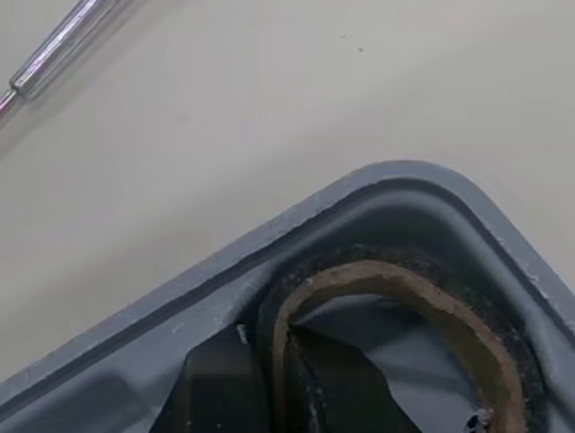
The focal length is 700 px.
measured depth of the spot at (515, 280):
10 centimeters
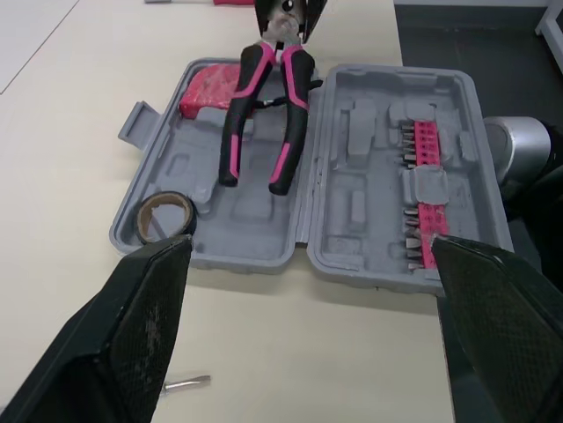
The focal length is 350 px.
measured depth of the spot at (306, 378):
19 centimeters
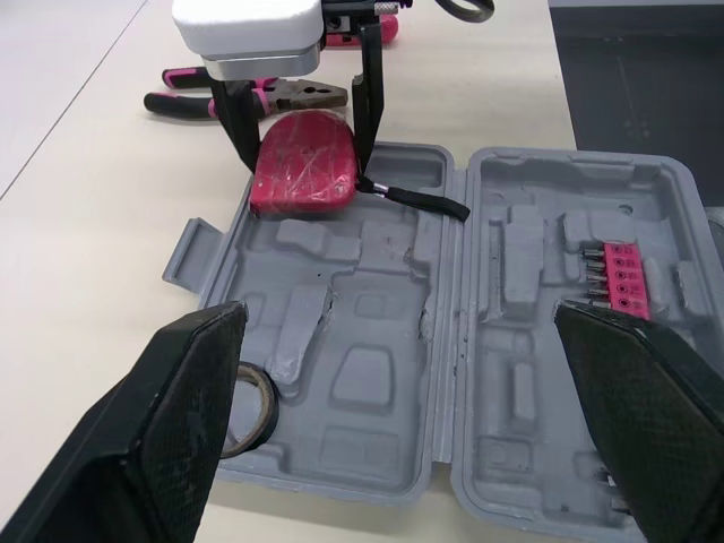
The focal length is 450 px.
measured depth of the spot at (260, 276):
25 centimeters
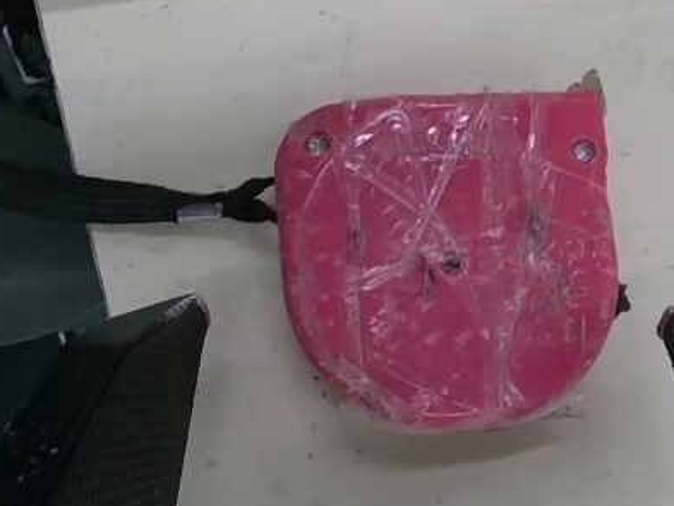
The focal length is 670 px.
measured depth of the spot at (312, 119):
11 centimeters
